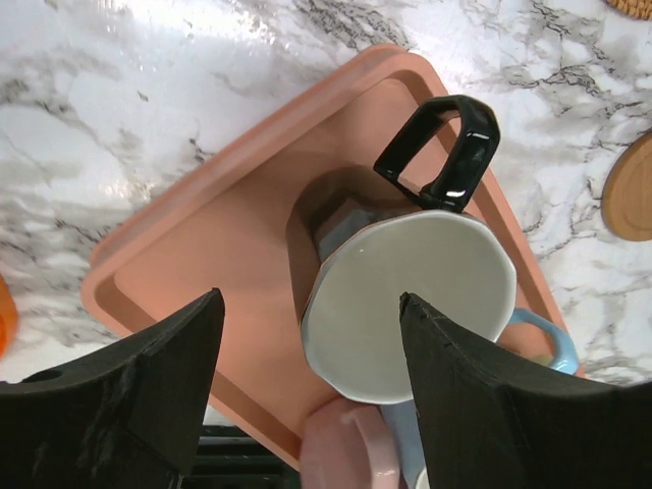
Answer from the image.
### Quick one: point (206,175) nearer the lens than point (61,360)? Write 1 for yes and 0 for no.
1

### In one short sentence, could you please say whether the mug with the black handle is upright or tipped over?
The mug is tipped over on its side.

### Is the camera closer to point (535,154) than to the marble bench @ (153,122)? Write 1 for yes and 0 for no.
0

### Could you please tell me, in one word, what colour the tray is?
Pink

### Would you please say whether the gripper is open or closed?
It is open.

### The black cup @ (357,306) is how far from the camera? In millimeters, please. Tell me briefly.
Depth: 148 millimetres.

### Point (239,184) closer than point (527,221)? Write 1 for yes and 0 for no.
1

